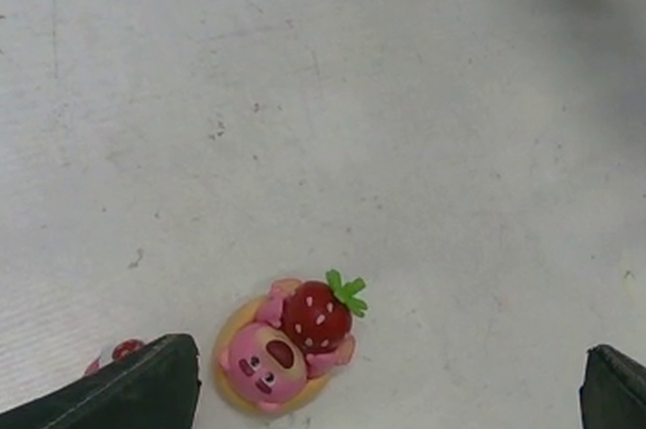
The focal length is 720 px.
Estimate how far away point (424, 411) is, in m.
0.370
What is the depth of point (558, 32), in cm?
48.9
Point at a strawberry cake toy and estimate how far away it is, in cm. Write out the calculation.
Position in the image: (278, 349)
Opposite edges: (254, 299), (329, 374)
Apparent size = √((329 - 254)² + (374 - 299)²) = 106 px
True size ≈ 4.8 cm
Distance from the camera = focal length × true size / apparent size = 720 × 4.8 / 106 = 32.6 cm
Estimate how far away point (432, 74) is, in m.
0.432
